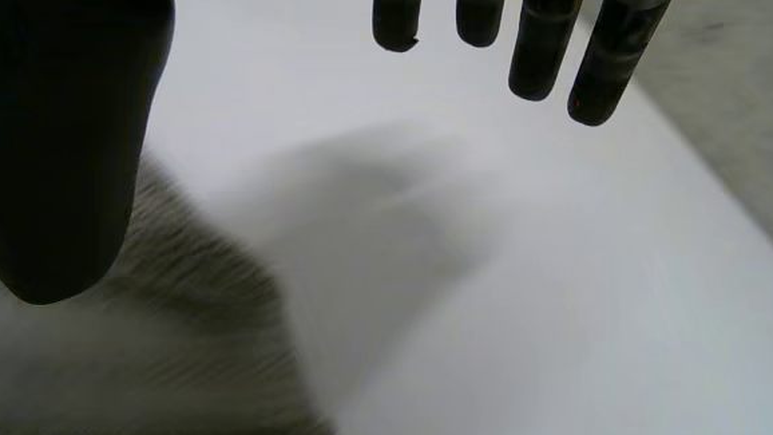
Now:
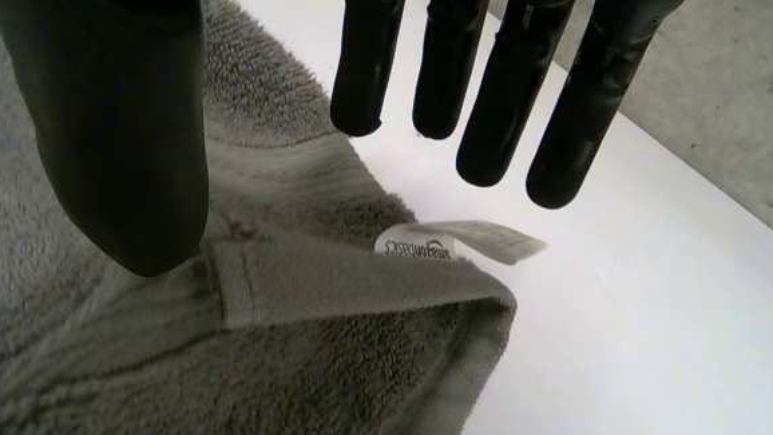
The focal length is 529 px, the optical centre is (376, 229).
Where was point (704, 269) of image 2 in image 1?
[759, 411]
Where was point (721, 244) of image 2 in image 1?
out of view
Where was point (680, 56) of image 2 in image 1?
out of view
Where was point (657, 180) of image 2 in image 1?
[732, 276]
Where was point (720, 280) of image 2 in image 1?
out of view
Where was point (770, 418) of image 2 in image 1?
out of view
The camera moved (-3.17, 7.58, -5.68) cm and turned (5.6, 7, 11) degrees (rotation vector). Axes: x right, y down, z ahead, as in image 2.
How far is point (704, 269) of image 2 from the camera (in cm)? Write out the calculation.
Match in image 1: (759, 411)
Lens distortion: small
Without the rotation = (759, 411) rotated by (-5.6, -7, -11) degrees = (708, 385)
Disparity in y = 385 − 269 = 116 px
Pixels from centre = 385 − 229 = 156 px
Depth = (focal length × move down − pixels from centre × move ahead) / disparity = (529 × 7.58 − 156 × (-5.68)) / 116 = (4009.82 − (-886.08)) / 116 = 4895.9 / 116 = 42.2 cm
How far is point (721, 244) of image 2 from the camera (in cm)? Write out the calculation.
Match in image 1: out of view, so can't triangulate
Depth ≈ 46.4 cm
